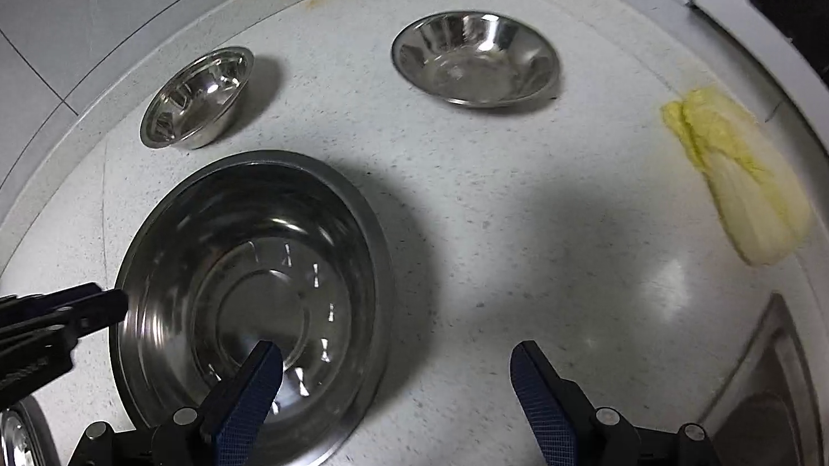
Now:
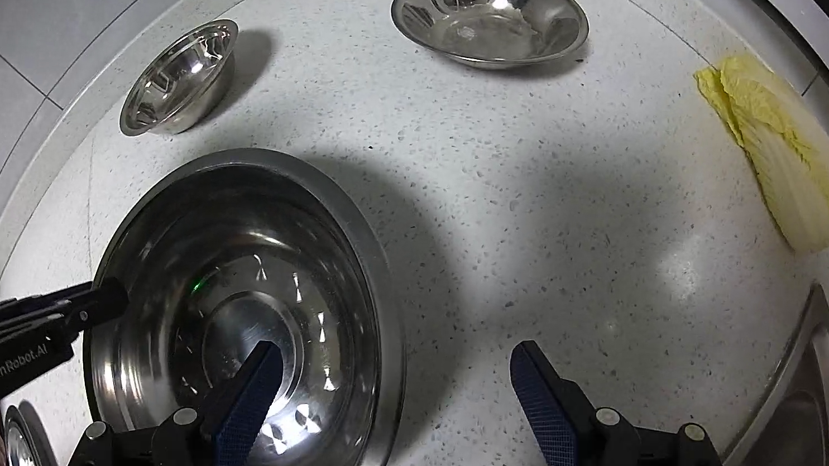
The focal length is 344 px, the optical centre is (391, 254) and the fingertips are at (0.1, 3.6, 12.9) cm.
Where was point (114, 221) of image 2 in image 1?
[130, 224]
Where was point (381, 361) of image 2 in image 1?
[372, 347]
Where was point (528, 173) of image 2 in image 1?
[500, 198]
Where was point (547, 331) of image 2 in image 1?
[513, 329]
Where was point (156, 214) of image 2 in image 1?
[179, 207]
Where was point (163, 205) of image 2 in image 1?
[187, 199]
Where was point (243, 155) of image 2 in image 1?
[264, 155]
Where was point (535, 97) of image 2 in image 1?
[511, 132]
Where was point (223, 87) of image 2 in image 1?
[237, 111]
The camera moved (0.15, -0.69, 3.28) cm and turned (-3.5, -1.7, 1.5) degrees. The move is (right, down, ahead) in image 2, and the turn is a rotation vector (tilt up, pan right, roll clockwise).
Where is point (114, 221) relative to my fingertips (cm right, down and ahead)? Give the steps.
Match in image 1: (130, 224)
Lens distortion: too large to triangulate
Estimated depth ≈ 22.4 cm
Right of the camera ≈ -24.0 cm
Down from the camera ≈ -2.8 cm
From the fingertips = (right, down, depth) − fingertips = (-24.0, -2.8, 22.4) − (0.1, 3.6, 12.9) = (-24.1, -6.4, 9.5) cm
Between the fingers? no
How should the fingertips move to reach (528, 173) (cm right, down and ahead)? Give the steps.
Match in image 1: (500, 198)
Lens distortion: too large to triangulate
Estimated depth ≈ 15.8 cm
Right of the camera ≈ 6.8 cm
Down from the camera ≈ -4.0 cm
From the fingertips = (right, down, depth) − fingertips = (6.8, -4.0, 15.8) − (0.1, 3.6, 12.9) = (6.7, -7.6, 2.9) cm
Between the fingers? no
